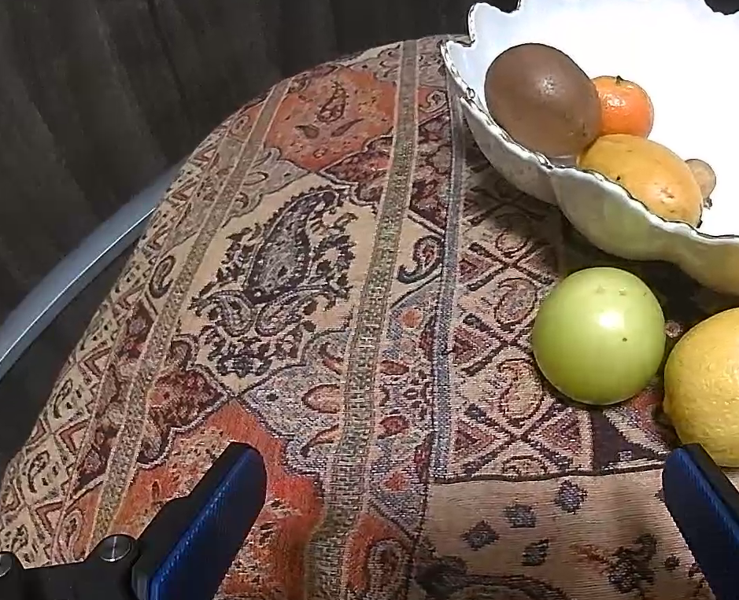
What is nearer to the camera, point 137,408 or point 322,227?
point 137,408

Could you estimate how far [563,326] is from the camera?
0.482 feet

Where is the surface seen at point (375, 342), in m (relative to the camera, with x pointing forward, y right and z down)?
(0.196, 0.002, 0.017)

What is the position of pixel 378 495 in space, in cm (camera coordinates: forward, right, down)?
(15.6, 0.1, 6.6)

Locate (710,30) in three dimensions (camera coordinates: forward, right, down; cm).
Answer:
(24.6, 23.5, -20.3)

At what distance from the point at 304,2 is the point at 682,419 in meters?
0.47

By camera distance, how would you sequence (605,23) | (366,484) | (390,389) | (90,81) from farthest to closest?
(90,81)
(605,23)
(390,389)
(366,484)

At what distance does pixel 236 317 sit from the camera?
0.718 ft

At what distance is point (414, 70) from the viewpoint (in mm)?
345

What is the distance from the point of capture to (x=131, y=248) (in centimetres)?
41.7

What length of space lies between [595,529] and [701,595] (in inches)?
1.80

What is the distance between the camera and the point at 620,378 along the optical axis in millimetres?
139

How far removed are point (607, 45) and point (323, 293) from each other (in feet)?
0.84

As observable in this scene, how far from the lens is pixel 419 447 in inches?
6.46

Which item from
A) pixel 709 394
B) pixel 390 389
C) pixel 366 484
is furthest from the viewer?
pixel 390 389

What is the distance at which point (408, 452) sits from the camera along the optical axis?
0.537ft

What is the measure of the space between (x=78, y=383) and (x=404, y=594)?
18.7cm

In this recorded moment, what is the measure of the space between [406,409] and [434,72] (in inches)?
10.65

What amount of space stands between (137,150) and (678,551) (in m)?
0.46

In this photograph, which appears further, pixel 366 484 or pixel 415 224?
pixel 415 224

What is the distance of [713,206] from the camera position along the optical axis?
7.79 inches

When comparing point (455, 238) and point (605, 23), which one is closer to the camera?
point (455, 238)

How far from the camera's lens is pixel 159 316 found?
0.23 meters
